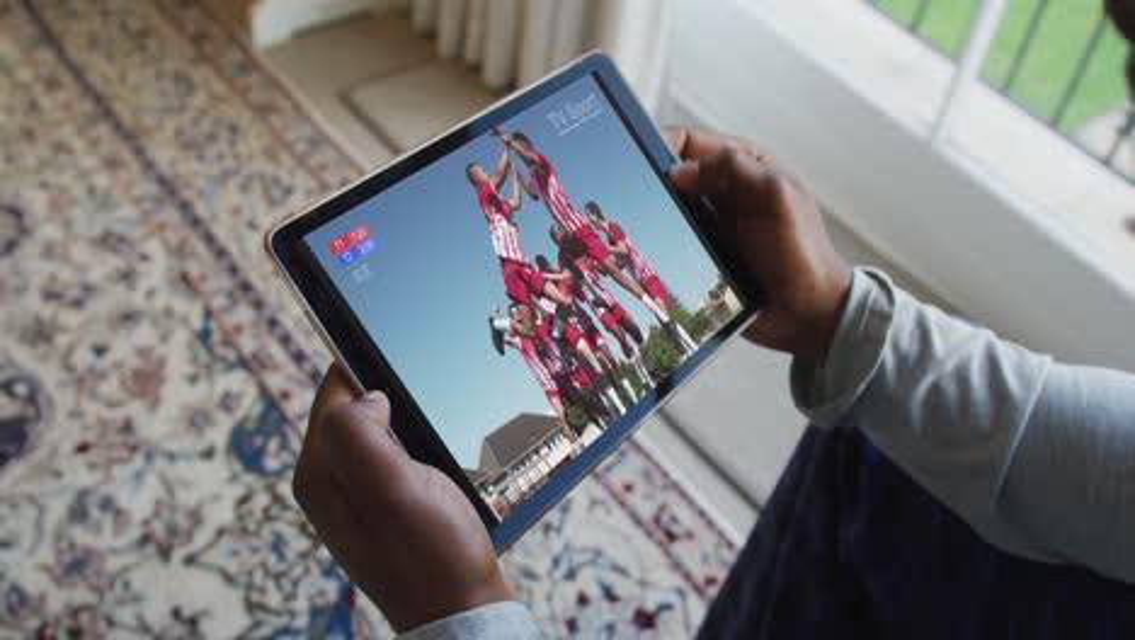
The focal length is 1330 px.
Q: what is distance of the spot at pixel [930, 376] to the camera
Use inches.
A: ~28.1 inches
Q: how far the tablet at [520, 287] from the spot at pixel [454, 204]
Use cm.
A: ~5.5 centimetres
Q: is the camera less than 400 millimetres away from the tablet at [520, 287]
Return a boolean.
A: false
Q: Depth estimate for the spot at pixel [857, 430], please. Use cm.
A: ~73.1 centimetres
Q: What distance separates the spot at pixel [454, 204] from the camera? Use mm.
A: ~674 millimetres
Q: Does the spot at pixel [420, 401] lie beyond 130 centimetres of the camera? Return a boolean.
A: false
